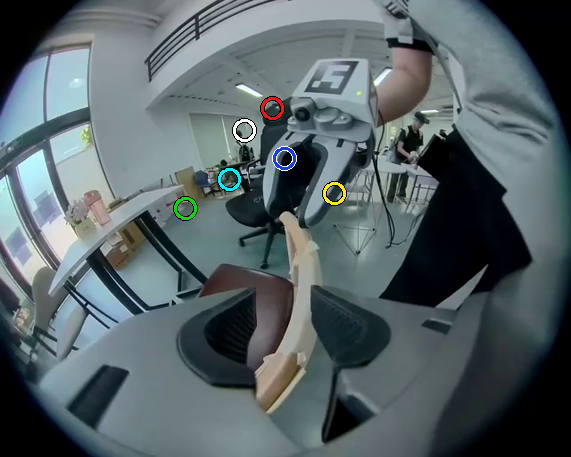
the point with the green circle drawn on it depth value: 244cm
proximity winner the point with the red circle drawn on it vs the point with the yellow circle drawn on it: the point with the yellow circle drawn on it
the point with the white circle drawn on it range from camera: 505cm
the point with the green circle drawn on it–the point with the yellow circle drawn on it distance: 314cm
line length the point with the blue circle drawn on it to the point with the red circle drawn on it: 109cm
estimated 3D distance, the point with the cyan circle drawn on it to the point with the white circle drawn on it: 305cm
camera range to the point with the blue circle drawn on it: 16cm
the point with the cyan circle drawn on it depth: 378cm
